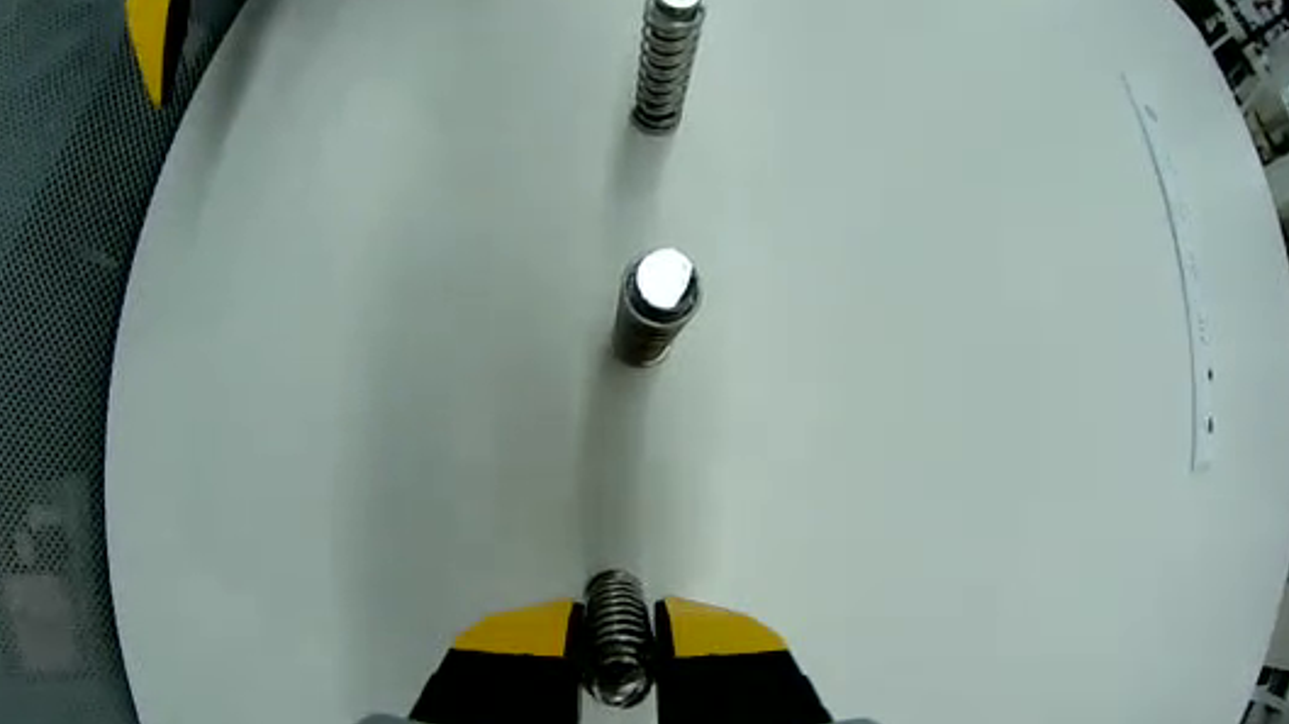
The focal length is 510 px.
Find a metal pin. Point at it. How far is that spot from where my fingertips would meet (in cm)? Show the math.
Where the fingertips would meet: at (636, 596), depth ≈ 12.5 cm
Metal pin: at (656, 296), depth ≈ 9.4 cm
Forward = object depth - fingertip depth = 9.4 - 12.5 = -3.1 cm
Right of the fingertips ≈ 0.3 cm
Down from the fingertips ≈ -7.4 cm
Distance = sqrt(forward^2 + right^2 + down^2) = sqrt((-3.1)^2 + 0.3^2 + (-7.4)^2) = 8.0 cm
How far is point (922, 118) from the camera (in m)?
0.17
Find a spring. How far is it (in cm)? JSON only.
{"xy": [673, 13], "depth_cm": 10.7}
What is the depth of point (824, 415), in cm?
15.2
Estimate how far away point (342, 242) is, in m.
0.15
